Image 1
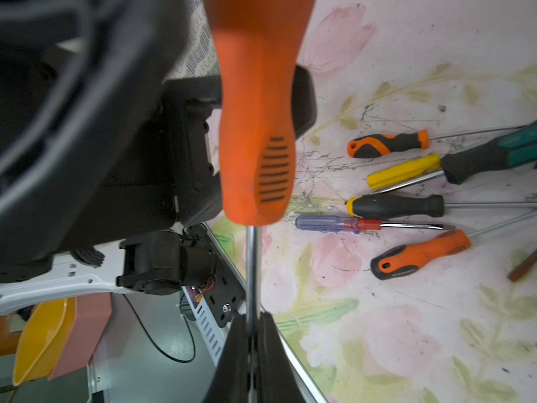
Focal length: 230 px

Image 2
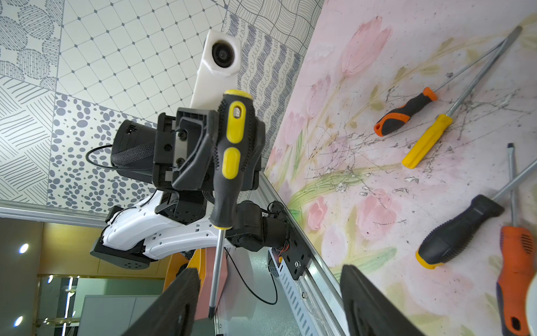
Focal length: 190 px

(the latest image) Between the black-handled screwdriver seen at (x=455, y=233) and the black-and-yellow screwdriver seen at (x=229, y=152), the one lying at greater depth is the black-handled screwdriver.
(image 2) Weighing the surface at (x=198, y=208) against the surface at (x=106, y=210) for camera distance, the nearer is the surface at (x=198, y=208).
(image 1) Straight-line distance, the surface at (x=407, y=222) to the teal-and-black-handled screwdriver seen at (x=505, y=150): 3.7 inches.
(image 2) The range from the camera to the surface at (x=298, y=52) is 25.1 inches.
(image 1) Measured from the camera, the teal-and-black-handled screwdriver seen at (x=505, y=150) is 8.0 inches away.
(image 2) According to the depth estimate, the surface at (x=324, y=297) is 13.4 inches from the camera.
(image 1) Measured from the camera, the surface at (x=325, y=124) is 13.4 inches away.
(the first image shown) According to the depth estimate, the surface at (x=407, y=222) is 10.3 inches from the camera.
